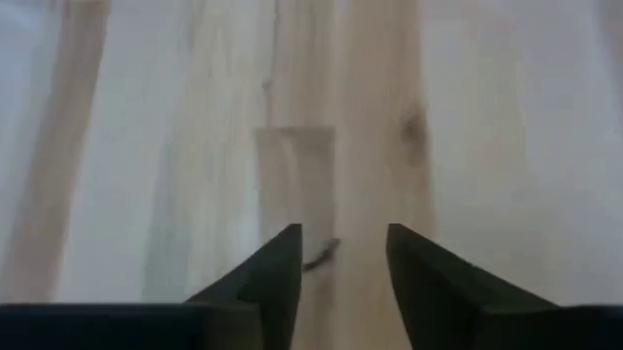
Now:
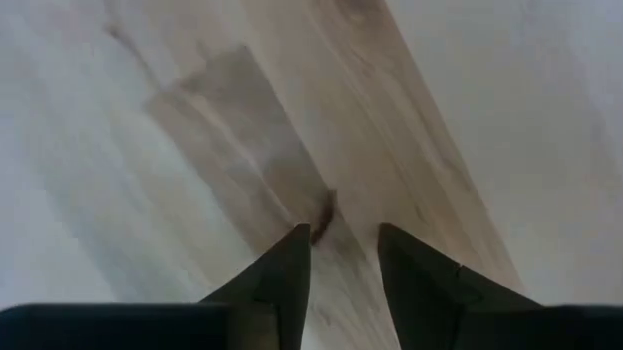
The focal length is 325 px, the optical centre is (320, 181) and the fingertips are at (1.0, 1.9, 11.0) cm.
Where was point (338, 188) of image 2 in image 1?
[342, 242]
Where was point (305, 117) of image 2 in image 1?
[346, 187]
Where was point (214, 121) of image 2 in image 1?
[288, 160]
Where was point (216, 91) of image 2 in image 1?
[300, 145]
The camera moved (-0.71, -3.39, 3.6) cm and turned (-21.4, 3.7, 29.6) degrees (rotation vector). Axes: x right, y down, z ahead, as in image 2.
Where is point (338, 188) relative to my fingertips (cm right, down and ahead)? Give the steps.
In image 1: (342, 242)
Lens distortion: small
Without the rotation = (342, 242) rotated by (21.4, -3.7, -29.6) degrees = (318, 111)
Shift in y = 111 − 188 = -77 px
Pixels from centre = 111 − 181 = -70 px
Depth = (focal length × move down − pixels from centre × move ahead) ÷ shift = (325 × (-3.39) − (-70) × 3.6) ÷ (-77) = (-1101.75 − (-252)) ÷ (-77) = -849.75 ÷ (-77) = 11.0 cm
Right of the camera = (x − centre x) × depth ÷ focal length = (338 − 320) × 11.0 ÷ 325 = 0.6 cm
Down from the camera = (y − centre y) × depth ÷ focal length = (188 − 181) × 11.0 ÷ 325 = 0.2 cm
From the fingertips = (right, down, depth) − fingertips = (0.6, 0.2, 11.0) − (1.0, 1.9, 11.0) = (-0.4, -1.7, 0.0) cm
Between the fingers? maybe
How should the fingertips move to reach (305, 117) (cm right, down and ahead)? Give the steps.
In image 1: (346, 187)
Lens distortion: small
Without the rotation = (346, 187) rotated by (21.4, -3.7, -29.6) degrees = (294, 57)
Shift in y = 57 − 117 = -60 px
Pixels from centre = 57 − 181 = -124 px
Depth = (focal length × move down − pixels from centre × move ahead) ÷ shift = (325 × (-3.39) − (-124) × 3.6) ÷ (-60) = (-1101.75 − (-446.4)) ÷ (-60) = -655.35 ÷ (-60) = 10.9 cm
Right of the camera = (x − centre x) × depth ÷ focal length = (305 − 320) × 10.9 ÷ 325 = -0.5 cm
Down from the camera = (y − centre y) × depth ÷ focal length = (117 − 181) × 10.9 ÷ 325 = -2.1 cm
From the fingertips = (right, down, depth) − fingertips = (-0.5, -2.1, 10.9) − (1.0, 1.9, 11.0) = (-1.5, -4.0, -0.1) cm
Between the fingers? no
